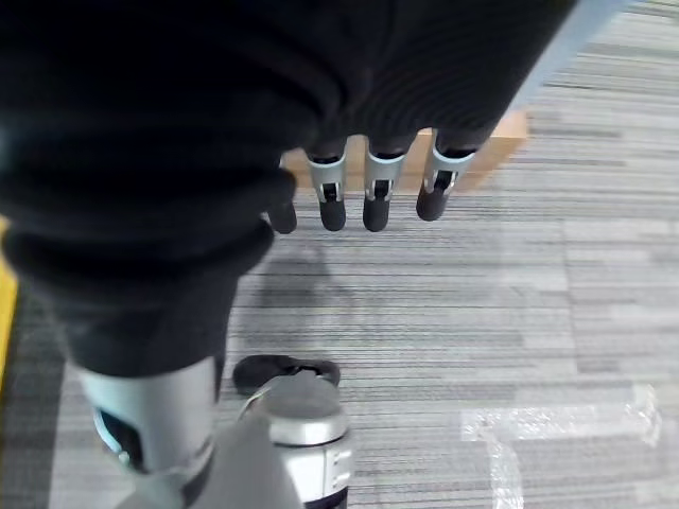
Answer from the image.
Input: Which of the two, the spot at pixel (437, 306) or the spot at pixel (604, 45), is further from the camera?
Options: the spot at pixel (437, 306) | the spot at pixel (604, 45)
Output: the spot at pixel (604, 45)
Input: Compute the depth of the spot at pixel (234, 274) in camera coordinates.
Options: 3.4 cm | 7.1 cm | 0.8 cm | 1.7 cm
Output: 7.1 cm
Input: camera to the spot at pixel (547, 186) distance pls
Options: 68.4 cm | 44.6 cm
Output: 68.4 cm
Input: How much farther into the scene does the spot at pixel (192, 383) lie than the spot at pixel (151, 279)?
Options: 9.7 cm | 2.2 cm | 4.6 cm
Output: 2.2 cm
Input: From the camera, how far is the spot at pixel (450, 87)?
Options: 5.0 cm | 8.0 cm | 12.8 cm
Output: 8.0 cm
